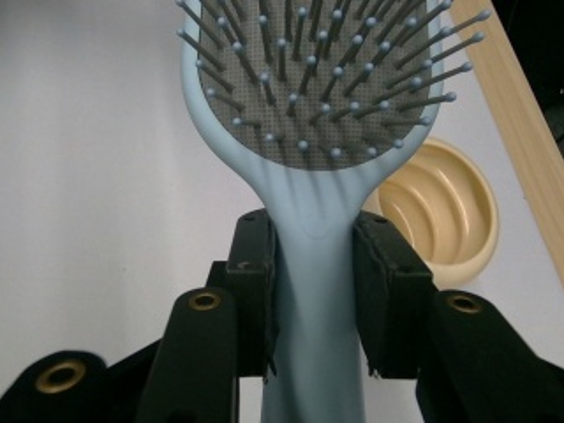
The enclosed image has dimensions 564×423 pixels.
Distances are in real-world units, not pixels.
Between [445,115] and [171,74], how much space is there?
26.6 centimetres

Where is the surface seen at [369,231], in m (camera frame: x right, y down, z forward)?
(0.019, 0.004, 0.083)

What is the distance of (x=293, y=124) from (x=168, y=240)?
225 millimetres

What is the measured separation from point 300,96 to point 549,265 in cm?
37.6

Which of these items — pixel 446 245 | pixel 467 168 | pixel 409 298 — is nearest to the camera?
pixel 409 298

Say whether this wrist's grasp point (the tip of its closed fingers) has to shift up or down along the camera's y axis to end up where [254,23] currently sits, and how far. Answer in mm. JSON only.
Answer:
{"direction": "up", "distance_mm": 46}

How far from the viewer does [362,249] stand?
0.267 ft

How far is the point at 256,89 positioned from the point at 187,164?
237mm

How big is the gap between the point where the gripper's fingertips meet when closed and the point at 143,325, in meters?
0.195

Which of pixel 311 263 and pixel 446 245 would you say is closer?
pixel 311 263

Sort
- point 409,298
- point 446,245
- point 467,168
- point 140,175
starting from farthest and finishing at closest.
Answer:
point 140,175
point 446,245
point 467,168
point 409,298

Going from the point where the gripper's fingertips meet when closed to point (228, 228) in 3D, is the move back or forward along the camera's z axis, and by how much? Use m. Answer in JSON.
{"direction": "forward", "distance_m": 0.185}

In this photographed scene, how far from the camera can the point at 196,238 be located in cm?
29.0

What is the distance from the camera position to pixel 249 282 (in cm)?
6.8

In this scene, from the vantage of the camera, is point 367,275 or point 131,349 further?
point 131,349

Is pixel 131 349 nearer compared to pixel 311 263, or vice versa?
pixel 311 263

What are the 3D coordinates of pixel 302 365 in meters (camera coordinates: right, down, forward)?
(0.004, 0.032, 0.079)

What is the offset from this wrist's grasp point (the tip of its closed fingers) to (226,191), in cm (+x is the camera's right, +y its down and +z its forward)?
(-5.1, -2.3, 19.5)

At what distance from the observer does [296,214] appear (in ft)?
0.270

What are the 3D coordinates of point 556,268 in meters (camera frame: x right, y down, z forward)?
(0.254, 0.053, 0.359)

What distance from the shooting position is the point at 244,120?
79 millimetres

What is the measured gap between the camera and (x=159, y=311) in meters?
0.268

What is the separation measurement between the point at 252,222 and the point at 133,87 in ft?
0.913

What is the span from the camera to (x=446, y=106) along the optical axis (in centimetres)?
39.2

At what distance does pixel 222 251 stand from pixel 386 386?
16.0 cm

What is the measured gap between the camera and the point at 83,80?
30.8 centimetres

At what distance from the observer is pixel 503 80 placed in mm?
450
